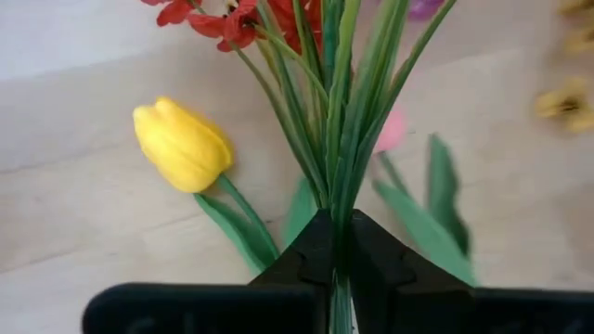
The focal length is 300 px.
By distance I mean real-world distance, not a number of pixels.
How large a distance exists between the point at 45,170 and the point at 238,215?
0.095 meters

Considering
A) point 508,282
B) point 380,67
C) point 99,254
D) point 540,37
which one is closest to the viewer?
point 380,67

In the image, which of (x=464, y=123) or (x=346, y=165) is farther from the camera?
(x=464, y=123)

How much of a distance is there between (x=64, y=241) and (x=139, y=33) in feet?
0.367

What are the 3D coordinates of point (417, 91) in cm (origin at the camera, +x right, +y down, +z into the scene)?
(7.0, -4.7, 17.7)

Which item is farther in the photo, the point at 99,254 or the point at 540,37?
the point at 540,37

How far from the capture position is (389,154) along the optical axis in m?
0.168

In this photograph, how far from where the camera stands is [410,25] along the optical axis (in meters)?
0.184

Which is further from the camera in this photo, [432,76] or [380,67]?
[432,76]

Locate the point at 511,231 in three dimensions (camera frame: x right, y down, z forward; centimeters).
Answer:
(12.1, 3.5, 17.0)

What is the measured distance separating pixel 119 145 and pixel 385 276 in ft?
0.473

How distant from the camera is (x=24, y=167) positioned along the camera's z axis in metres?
0.142

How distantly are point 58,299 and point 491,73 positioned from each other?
0.866 feet

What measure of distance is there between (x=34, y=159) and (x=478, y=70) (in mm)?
250

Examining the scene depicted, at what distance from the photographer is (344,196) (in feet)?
0.339

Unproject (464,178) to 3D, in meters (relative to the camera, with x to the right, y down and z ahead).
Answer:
(0.095, 0.005, 0.172)

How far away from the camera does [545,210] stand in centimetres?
17.5

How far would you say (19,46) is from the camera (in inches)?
5.95

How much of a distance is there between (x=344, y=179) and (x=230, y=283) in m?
0.083

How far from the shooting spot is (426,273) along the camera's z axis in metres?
0.061

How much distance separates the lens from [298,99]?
4.66 inches

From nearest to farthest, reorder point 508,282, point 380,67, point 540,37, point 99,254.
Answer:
point 380,67 < point 99,254 < point 508,282 < point 540,37

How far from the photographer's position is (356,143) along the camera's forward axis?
0.102 metres
